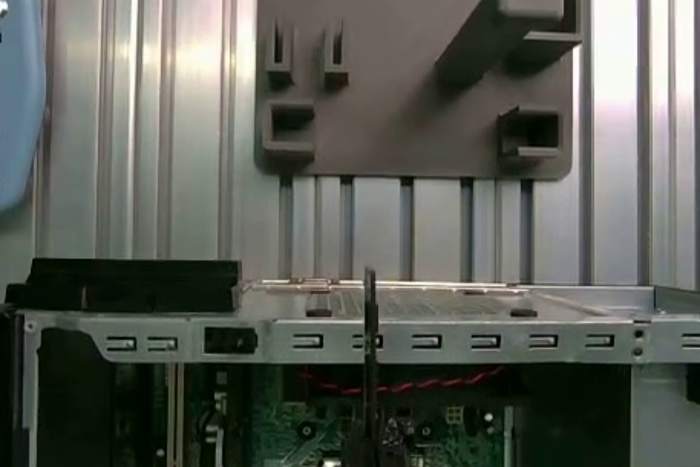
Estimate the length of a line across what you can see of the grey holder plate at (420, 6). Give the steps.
Physical size ≈ 20.0 cm
Edges: (260, 7), (581, 12)
Apparent size = √((581 - 260)² + (12 - 7)²) = 321 px
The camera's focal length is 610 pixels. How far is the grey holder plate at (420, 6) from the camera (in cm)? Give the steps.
Distance = focal length · physical size / apparent size = 610 · 20.0 / 321 = 38.0 cm
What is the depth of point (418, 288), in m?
0.385
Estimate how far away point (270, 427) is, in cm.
37.8
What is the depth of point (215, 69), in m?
0.396
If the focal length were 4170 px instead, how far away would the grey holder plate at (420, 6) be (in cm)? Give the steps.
Distance = focal length · physical size / apparent size = 4170 · 20.0 / 321 = 259.8 cm
